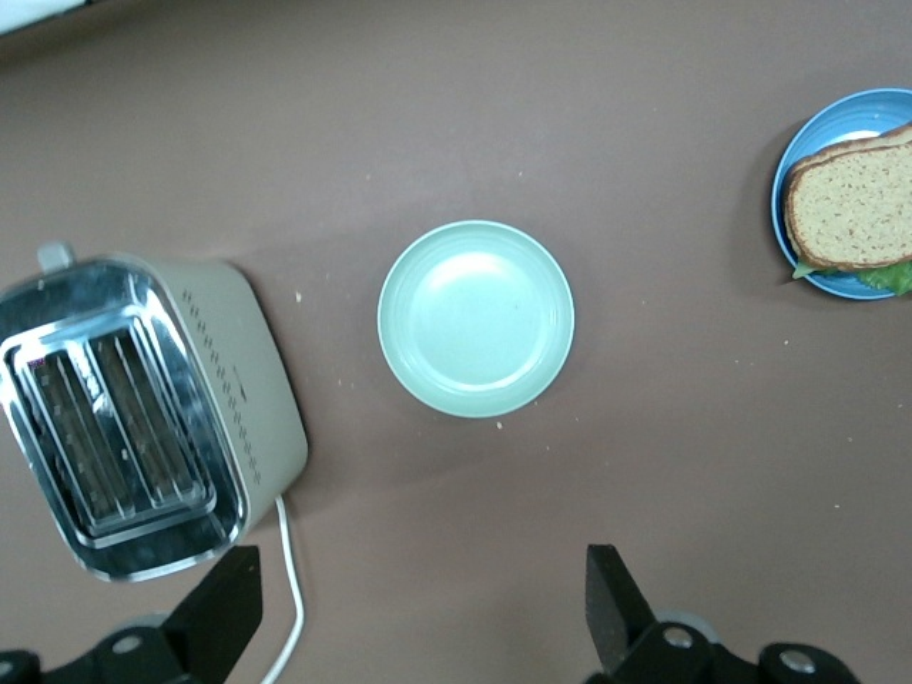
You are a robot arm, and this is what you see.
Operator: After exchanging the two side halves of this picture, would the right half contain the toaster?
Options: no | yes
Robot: yes
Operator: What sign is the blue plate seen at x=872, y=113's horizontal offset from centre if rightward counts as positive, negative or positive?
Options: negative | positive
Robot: positive
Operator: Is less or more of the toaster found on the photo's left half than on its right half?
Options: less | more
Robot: more
